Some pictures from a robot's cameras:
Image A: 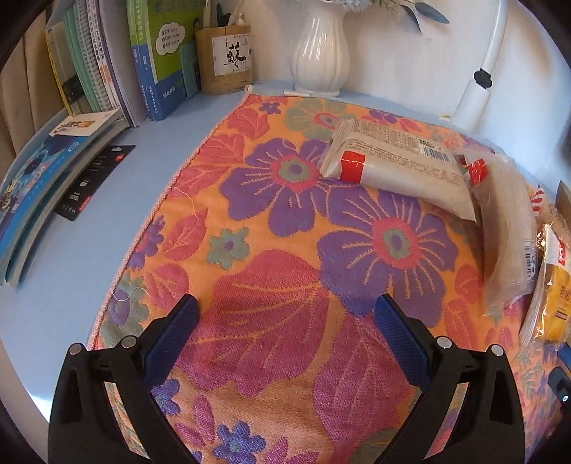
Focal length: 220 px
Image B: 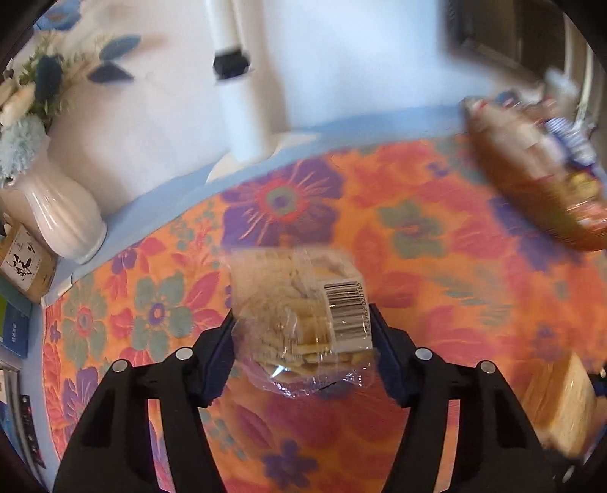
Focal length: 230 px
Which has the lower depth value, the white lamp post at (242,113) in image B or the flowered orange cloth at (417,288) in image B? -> flowered orange cloth
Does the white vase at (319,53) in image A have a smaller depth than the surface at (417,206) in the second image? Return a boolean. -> False
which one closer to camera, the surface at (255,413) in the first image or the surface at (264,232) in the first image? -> surface at (255,413) in the first image
